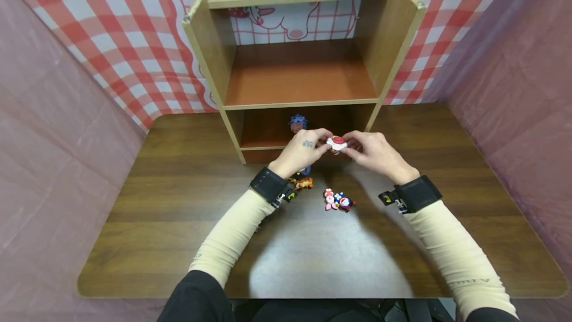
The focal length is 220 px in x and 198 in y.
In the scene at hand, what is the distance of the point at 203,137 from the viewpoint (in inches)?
28.36

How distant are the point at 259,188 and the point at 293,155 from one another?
0.10 metres

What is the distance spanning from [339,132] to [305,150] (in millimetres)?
168

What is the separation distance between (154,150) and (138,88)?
0.21 meters

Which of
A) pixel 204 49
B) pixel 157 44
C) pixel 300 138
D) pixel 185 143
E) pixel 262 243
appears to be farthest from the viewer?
pixel 185 143

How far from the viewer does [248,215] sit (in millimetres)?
389

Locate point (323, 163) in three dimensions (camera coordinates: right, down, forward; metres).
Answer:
(0.123, 0.011, 0.620)

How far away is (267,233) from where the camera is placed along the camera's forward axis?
1.659ft

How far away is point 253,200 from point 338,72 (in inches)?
13.69

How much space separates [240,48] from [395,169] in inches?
19.87

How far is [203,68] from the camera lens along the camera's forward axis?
354 mm

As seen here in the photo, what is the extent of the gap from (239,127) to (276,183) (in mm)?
266

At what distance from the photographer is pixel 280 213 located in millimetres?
533

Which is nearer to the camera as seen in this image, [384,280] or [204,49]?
[204,49]

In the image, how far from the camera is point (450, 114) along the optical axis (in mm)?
714

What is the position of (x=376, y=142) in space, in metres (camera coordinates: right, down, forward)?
(0.184, -0.038, 0.421)

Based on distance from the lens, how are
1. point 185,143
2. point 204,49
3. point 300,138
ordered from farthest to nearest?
point 185,143 > point 300,138 > point 204,49

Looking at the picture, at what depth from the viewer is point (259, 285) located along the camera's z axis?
1.467 ft

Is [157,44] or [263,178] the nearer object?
[263,178]

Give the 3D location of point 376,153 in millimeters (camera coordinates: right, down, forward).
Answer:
(186, -15, 422)

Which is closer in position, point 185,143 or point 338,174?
point 338,174

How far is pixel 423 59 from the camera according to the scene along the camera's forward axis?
59.7cm

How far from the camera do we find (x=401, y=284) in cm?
44.2
